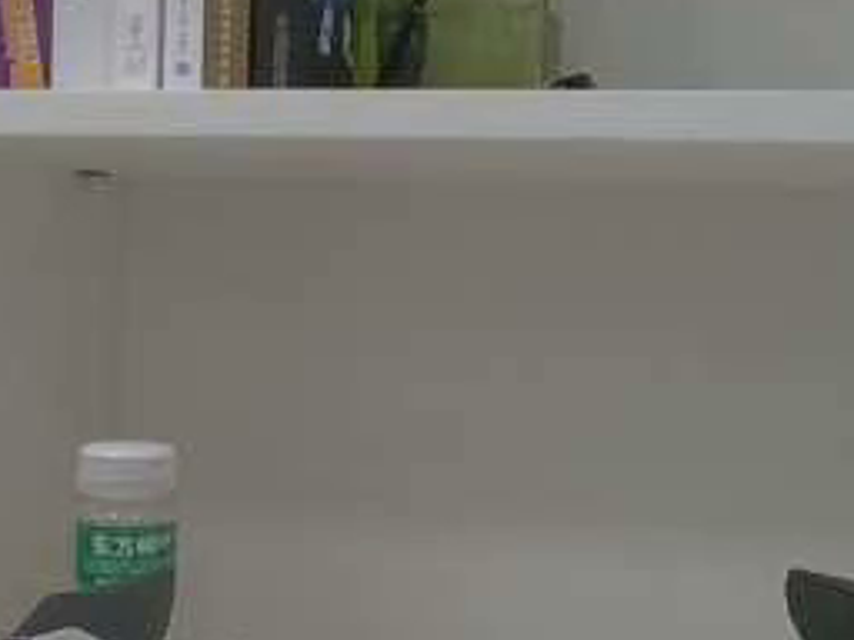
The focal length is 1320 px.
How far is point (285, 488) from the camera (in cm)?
73.2
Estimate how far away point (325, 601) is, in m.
0.73
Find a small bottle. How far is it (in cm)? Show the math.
Location: (125, 478)
Edge pixels: (78, 515), (175, 515)
Apparent size = 175 − 78 = 97 px
Real size ≈ 3.8 cm
Depth = focal length × real size / apparent size = 1320 × 3.8 / 97 = 51.7 cm
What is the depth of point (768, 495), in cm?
68.6
